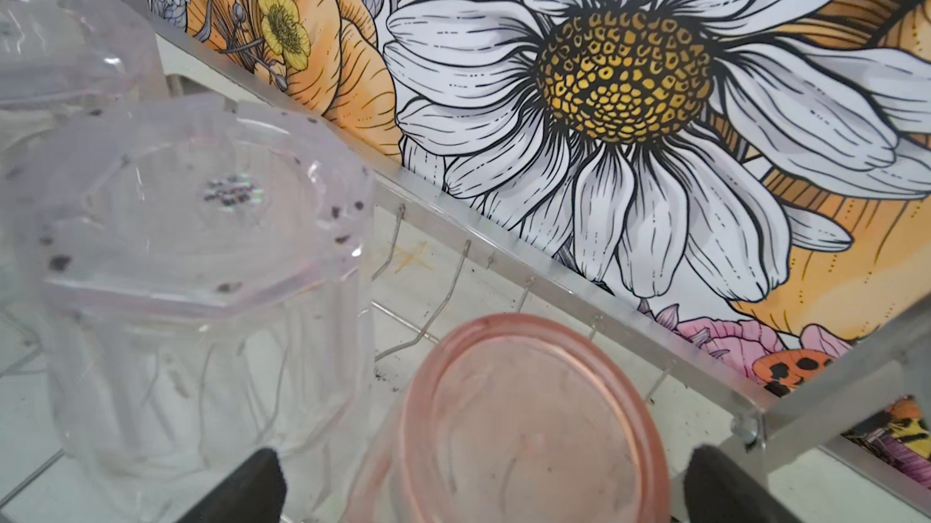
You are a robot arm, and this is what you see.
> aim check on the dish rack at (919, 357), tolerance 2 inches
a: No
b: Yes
a
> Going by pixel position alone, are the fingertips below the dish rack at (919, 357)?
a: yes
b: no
a
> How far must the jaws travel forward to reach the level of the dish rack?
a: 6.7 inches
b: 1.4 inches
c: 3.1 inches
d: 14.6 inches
b
